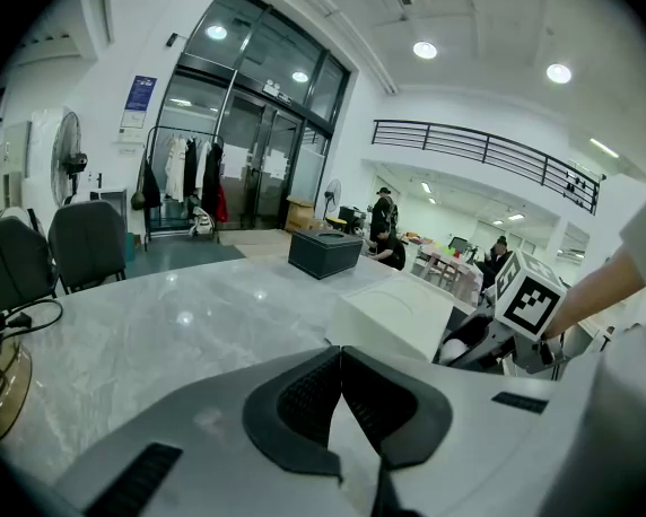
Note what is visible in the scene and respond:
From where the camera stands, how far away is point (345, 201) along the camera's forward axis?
4582 millimetres

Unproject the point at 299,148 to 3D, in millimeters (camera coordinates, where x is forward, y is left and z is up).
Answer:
(3233, 509, 2301)

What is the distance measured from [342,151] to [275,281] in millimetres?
4348

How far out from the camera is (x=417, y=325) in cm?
19.5

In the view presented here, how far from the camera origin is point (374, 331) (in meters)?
0.184

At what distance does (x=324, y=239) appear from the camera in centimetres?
42.2

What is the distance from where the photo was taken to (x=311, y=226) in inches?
130.96

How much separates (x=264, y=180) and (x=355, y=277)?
322.6cm

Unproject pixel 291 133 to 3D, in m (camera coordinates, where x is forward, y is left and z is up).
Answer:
(2.991, 0.652, 2.495)

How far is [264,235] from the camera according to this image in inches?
124.42

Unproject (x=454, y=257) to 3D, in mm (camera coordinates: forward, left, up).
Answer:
(1442, -1320, 14)

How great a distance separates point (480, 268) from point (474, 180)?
2.008 meters

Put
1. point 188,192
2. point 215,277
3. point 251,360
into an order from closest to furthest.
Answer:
point 251,360 → point 215,277 → point 188,192

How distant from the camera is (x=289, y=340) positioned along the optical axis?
229 millimetres

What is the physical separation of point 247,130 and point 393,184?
5.338 m

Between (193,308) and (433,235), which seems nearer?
(193,308)

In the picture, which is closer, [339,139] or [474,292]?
[474,292]

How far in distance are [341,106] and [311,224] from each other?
3115mm

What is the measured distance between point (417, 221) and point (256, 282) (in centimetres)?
711.7

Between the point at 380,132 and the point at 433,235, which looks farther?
the point at 433,235

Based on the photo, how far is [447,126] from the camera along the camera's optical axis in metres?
2.948

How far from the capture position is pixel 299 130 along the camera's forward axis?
304.5cm

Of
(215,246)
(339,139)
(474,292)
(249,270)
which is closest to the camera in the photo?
(249,270)
